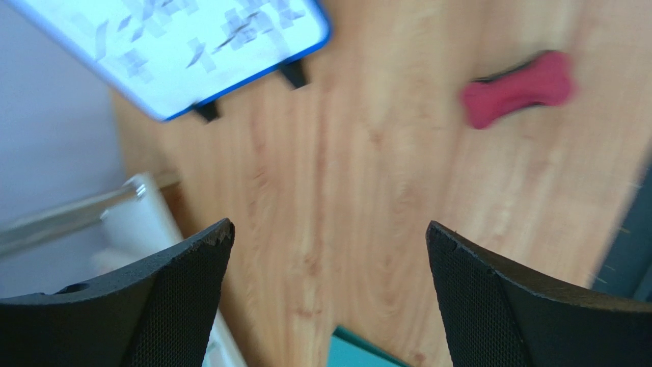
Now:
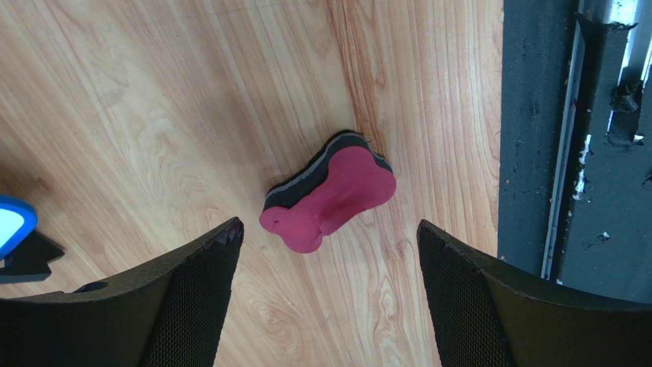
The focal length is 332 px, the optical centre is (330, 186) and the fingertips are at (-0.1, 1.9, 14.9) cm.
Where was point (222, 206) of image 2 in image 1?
[429, 81]
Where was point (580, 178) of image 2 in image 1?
out of view
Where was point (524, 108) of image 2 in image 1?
out of view
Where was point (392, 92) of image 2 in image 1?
[610, 32]
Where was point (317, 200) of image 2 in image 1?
[510, 86]
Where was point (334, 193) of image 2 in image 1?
[523, 86]
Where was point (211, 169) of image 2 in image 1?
[442, 50]
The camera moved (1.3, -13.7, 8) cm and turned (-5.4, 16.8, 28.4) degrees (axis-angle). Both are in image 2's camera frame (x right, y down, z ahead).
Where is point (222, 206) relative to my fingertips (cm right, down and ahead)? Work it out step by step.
Match in image 1: (429, 81)
Lens distortion: small
Corrected for the turn = (429, 81) rotated by (5.4, -16.8, -28.4) degrees = (264, 37)
Shift in y = 37 - 206 = -169 px
Pixels from centre = 37 - 186 = -149 px
Depth = (focal length · move down - pixels from centre · move ahead) / shift = (332 · (-13.7) - (-149) · 8) / (-169) = (-4548.4 - (-1192)) / (-169) = -3356.4 / (-169) = 19.9 cm
Right of the camera = (x - centre x) · depth / focal length = (222 - 330) · 19.9 / 332 = -6.5 cm
Down from the camera = (y - centre y) · depth / focal length = (206 - 186) · 19.9 / 332 = 1.2 cm
Offset = (right, down, depth) - fingertips = (-6.5, 1.2, 19.9) - (-0.1, 1.9, 14.9) = (-6.4, -0.7, 5.0) cm
Would the fingertips close on that exact spot? no
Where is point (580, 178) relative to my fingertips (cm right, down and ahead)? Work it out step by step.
Match in image 1: out of view, so can't triangulate
Estimated depth ≈ 17.2 cm
Right of the camera ≈ 13.1 cm
Down from the camera ≈ -0.5 cm
Offset = (right, down, depth) - fingertips = (13.1, -0.5, 17.2) - (-0.1, 1.9, 14.9) = (13.2, -2.4, 2.3) cm
Would the fingertips close on that exact spot? no
